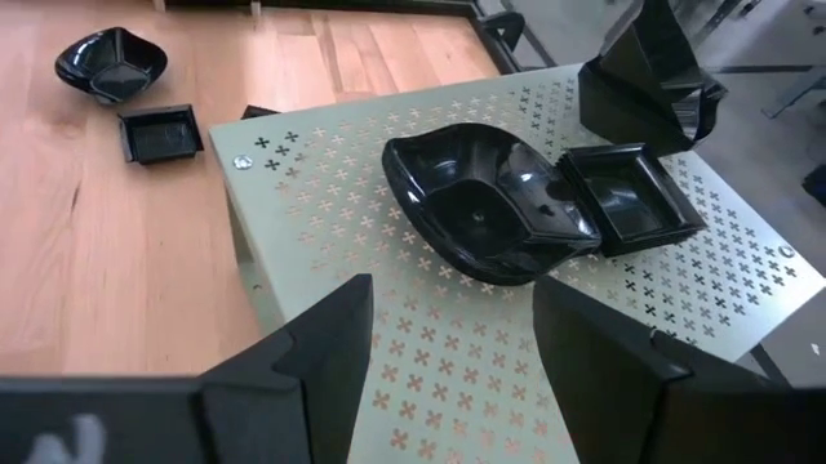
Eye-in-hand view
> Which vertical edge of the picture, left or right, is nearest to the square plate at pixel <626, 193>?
Right
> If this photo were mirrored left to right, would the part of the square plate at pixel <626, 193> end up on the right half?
No
